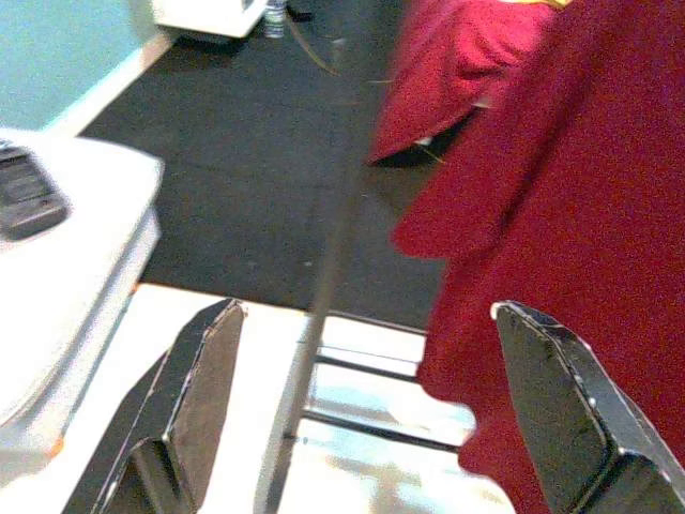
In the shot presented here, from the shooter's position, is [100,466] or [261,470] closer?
[100,466]

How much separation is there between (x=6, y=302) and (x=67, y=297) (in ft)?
0.220

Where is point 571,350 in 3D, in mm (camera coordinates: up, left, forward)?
(-18, -43, 82)

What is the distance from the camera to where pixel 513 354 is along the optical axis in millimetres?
101

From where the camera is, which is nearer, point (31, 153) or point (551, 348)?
point (551, 348)

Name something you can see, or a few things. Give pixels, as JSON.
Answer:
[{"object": "red shirt", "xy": [558, 214]}]

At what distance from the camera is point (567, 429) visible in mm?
77

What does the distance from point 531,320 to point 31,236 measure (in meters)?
0.714

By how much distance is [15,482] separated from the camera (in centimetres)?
66.6

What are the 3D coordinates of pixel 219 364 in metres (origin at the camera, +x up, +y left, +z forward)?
(-0.023, 0.026, 0.089)

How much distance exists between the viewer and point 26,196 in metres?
0.631

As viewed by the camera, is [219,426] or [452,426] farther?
[452,426]

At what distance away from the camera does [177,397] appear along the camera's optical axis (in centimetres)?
7.2

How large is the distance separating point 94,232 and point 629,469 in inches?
28.56

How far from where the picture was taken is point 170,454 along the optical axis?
0.068 meters

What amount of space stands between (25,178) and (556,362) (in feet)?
2.598

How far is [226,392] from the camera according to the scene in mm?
91

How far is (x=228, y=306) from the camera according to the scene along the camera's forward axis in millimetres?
100
